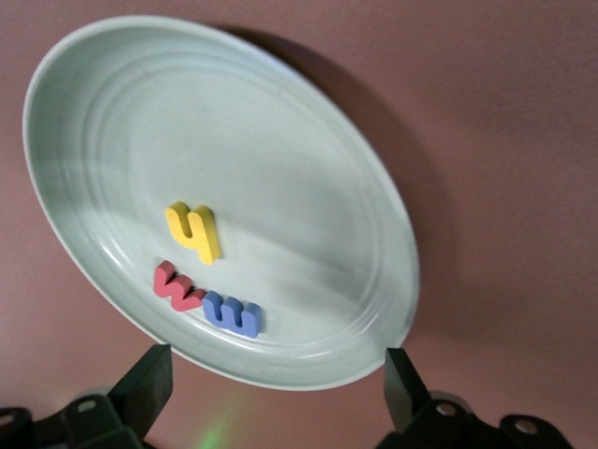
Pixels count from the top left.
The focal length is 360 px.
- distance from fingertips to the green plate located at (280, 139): 10.0 centimetres.
